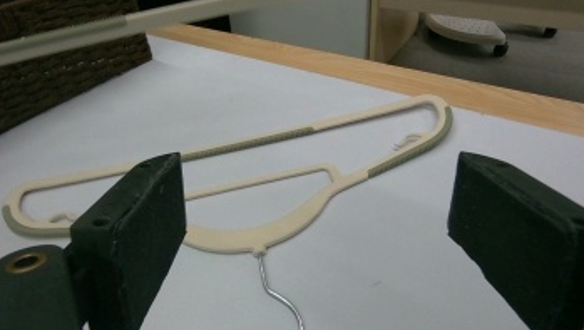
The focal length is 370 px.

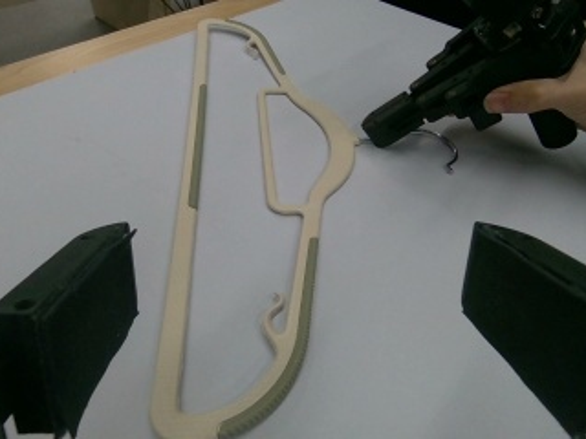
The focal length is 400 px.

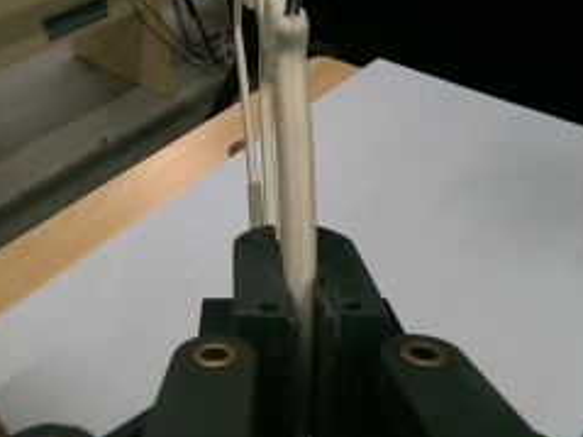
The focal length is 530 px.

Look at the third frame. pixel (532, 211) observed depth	52.5 centimeters
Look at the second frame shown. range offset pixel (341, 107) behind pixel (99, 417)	18.9 centimeters
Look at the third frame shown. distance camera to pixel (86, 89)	187.0 centimeters
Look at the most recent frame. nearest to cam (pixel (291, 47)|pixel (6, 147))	pixel (291, 47)
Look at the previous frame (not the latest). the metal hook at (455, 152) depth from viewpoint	32.3 centimeters
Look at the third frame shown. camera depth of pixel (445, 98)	66.9 centimeters
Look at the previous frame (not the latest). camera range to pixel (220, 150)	29.6 centimeters
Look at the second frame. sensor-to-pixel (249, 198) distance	26.4 centimeters
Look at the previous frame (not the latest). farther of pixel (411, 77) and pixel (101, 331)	pixel (411, 77)
